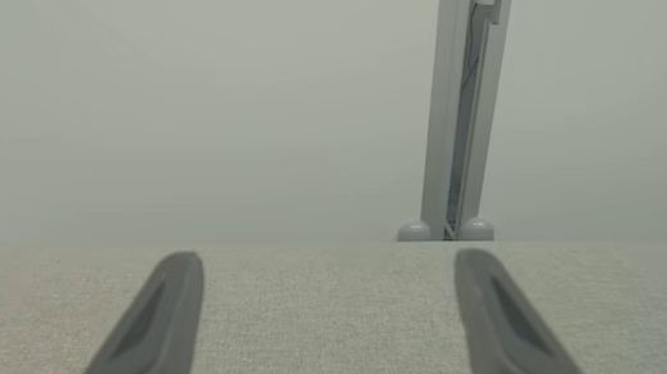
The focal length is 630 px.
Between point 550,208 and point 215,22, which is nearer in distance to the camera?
point 215,22

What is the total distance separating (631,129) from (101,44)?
1.940ft

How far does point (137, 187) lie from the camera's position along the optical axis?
2.399ft

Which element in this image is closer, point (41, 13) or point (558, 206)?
point (41, 13)

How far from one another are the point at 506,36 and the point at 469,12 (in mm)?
49

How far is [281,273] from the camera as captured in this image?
0.408 metres

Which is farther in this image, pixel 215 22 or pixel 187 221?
pixel 187 221

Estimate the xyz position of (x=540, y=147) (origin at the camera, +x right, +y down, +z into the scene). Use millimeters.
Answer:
(239, -46, 729)

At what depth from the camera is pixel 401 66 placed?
2.231ft

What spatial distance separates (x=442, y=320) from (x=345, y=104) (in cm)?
38.2

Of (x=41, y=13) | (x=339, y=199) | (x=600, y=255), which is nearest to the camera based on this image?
(x=600, y=255)

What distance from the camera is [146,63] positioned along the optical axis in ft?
2.215

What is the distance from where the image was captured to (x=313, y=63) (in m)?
0.677

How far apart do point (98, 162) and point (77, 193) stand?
0.162 ft

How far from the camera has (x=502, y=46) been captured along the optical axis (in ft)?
2.242

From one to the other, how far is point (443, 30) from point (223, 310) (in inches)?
16.77

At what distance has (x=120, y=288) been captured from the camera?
1.286 ft

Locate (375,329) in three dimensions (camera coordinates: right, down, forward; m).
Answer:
(0.023, 0.079, 0.345)

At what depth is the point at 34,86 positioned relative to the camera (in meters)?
0.684

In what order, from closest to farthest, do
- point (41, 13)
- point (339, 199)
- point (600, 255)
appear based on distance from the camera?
1. point (600, 255)
2. point (41, 13)
3. point (339, 199)

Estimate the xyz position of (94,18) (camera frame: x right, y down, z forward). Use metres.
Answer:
(-0.245, -0.173, 0.656)

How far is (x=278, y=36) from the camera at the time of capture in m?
0.665

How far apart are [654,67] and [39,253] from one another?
0.637 meters
